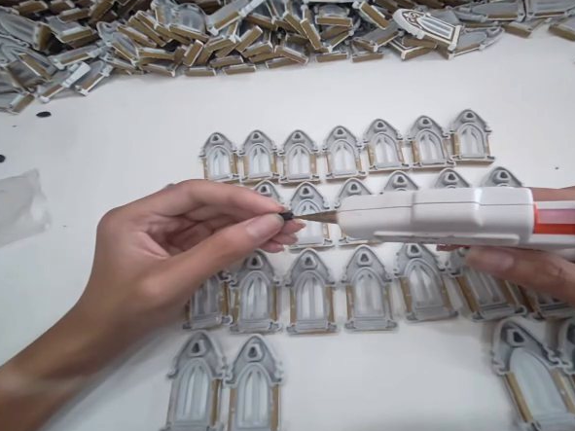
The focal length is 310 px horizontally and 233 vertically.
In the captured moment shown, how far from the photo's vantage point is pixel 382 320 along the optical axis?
205 millimetres

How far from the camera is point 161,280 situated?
0.155 m

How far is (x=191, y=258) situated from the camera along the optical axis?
15.7cm

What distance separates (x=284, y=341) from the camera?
222 mm

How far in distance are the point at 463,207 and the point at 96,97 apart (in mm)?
434

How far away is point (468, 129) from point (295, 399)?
1.023 feet

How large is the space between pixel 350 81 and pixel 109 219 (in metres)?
0.287

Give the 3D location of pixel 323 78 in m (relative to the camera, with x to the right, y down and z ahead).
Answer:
(0.041, -0.200, 0.325)

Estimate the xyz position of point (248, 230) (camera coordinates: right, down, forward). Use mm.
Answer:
(-18, 10, 162)

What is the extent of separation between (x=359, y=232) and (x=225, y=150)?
0.214 metres

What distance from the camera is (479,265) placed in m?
0.119

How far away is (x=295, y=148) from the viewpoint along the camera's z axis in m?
0.286

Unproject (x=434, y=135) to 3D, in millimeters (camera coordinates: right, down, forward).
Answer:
(135, -98, 259)

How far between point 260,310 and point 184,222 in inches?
4.00

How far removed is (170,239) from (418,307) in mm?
174

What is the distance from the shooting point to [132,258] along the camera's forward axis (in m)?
0.171

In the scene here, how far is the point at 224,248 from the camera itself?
6.18 inches

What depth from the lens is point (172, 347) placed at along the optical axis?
0.239 m
